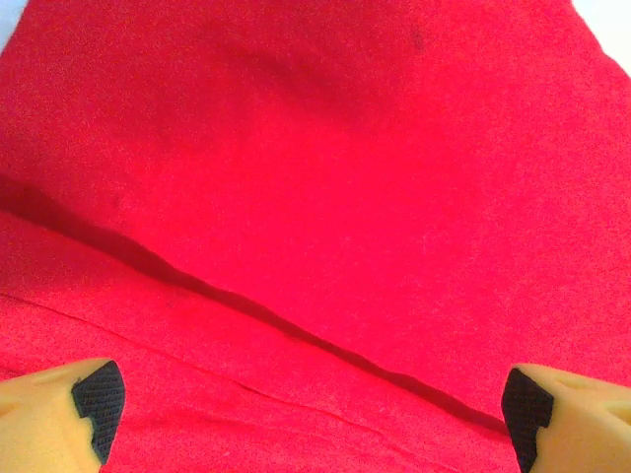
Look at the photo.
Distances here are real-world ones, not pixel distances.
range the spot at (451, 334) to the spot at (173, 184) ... 15.1 cm
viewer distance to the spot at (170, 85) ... 13.5 cm
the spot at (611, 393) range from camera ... 7.4 cm
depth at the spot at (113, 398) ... 9.1 cm
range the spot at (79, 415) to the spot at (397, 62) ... 15.9 cm
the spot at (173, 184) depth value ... 14.1 cm
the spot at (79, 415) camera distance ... 7.9 cm
